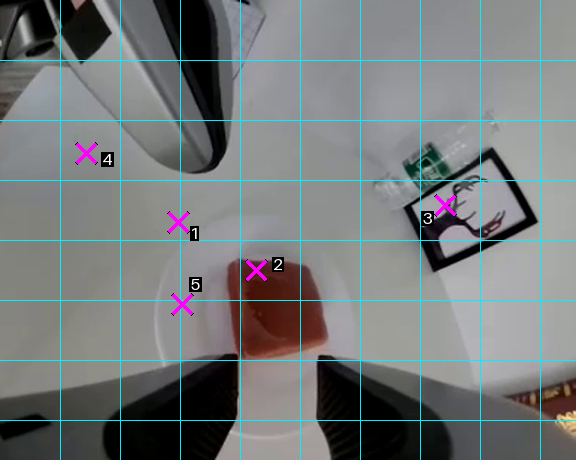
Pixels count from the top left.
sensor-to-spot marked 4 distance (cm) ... 13
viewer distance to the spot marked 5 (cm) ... 12
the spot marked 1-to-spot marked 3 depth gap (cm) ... 23
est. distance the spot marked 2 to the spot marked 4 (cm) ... 15
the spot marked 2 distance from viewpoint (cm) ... 13
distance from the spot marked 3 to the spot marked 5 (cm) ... 45
